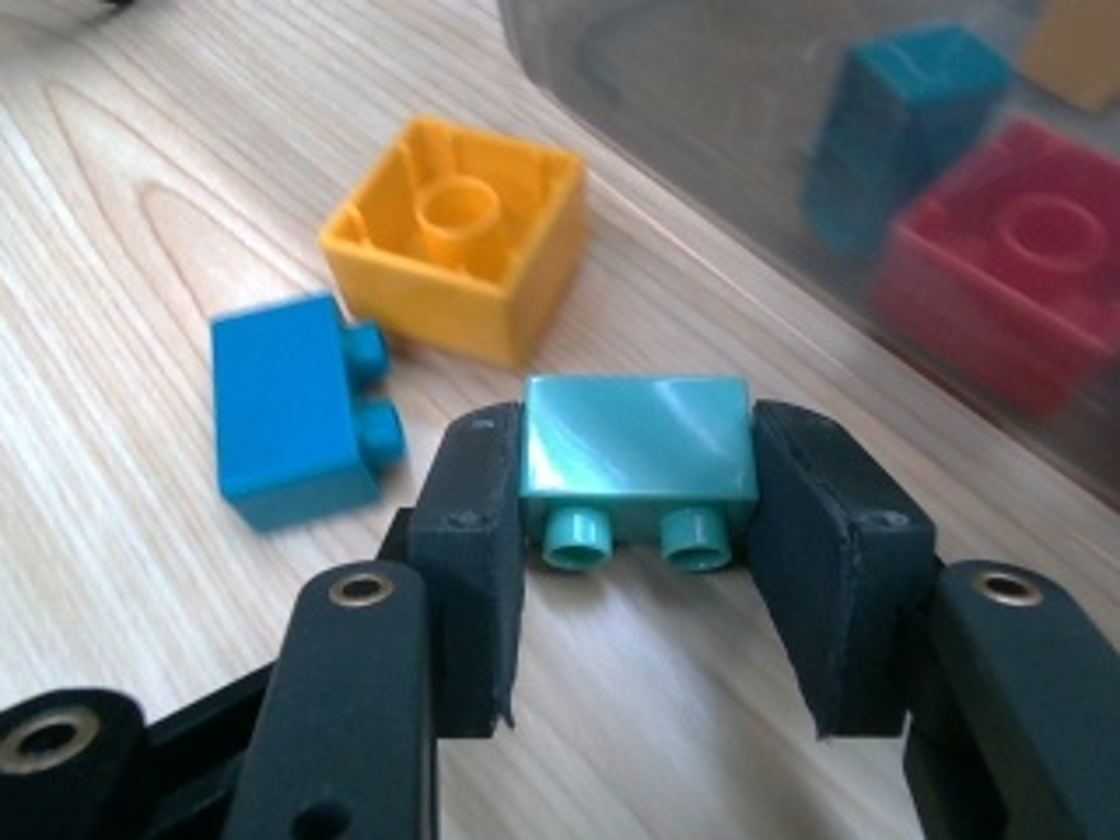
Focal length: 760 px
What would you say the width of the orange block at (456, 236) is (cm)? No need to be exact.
Close to 4 cm.
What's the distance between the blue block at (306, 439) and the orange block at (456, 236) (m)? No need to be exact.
Just about 0.04 m.
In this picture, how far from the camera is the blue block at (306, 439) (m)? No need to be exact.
Looks like 0.11 m.
